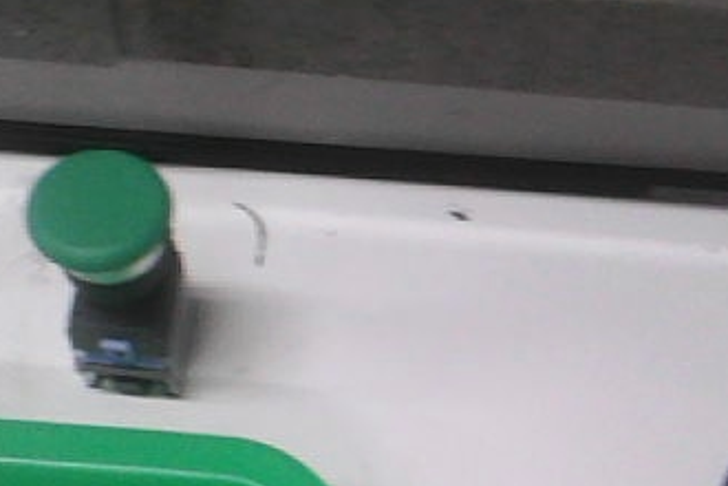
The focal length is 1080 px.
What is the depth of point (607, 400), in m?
0.336
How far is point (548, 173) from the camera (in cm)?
38.7
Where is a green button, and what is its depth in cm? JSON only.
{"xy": [100, 206], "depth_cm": 27.7}
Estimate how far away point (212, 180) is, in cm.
37.8
